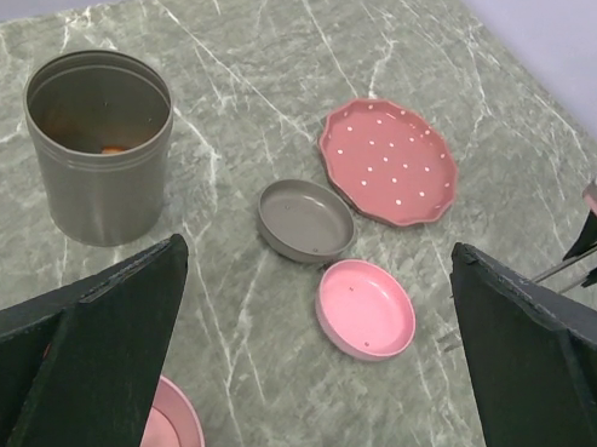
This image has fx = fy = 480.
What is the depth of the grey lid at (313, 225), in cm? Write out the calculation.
True size ≈ 11.6 cm
Edges: (257, 207), (354, 239)
Size in pixels = √((354 − 257)² + (239 − 207)²) = 102 px
Depth = focal length × true size / size in pixels = 480 × 11.6 / 102 = 54.6 cm
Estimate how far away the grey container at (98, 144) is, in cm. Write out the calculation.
True size ≈ 18.0 cm
Edges: (99, 50), (99, 245)
Size in pixels = 245 − 50 = 195 px
Depth = focal length × true size / size in pixels = 480 × 18.0 / 195 = 44.3 cm
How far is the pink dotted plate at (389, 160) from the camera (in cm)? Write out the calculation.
True size ≈ 19.5 cm
Edges: (321, 135), (456, 191)
Size in pixels = √((456 − 321)² + (191 − 135)²) = 146 px
Depth = focal length × true size / size in pixels = 480 × 19.5 / 146 = 64.1 cm
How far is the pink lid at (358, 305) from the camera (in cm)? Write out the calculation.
True size ≈ 11.6 cm
Edges: (325, 271), (403, 350)
Size in pixels = √((403 − 325)² + (350 − 271)²) = 111 px
Depth = focal length × true size / size in pixels = 480 × 11.6 / 111 = 50.2 cm
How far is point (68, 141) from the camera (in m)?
0.432
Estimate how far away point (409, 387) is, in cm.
49.6
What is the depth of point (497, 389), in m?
0.106
